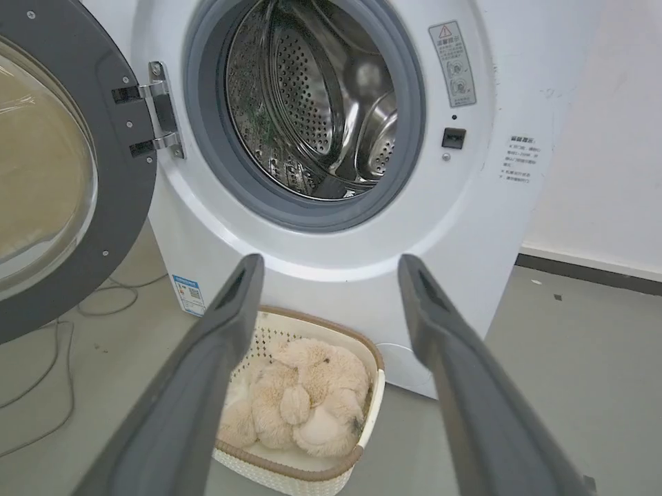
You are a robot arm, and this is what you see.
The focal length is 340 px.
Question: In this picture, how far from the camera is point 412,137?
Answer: 389 millimetres

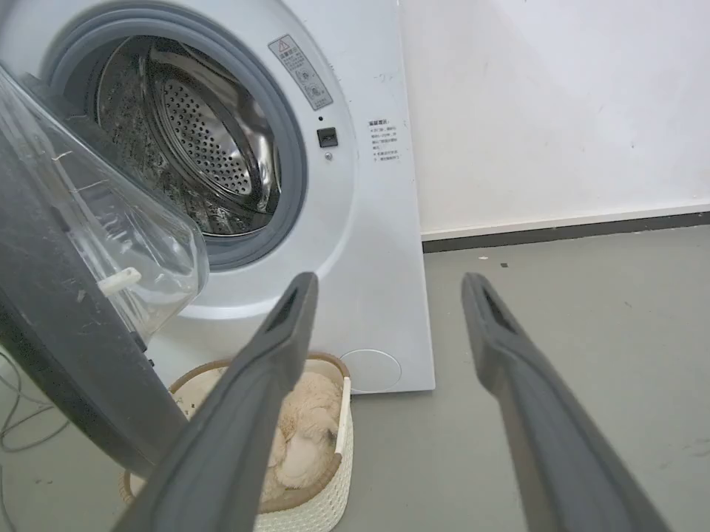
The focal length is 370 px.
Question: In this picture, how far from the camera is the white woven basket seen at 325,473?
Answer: 430 millimetres

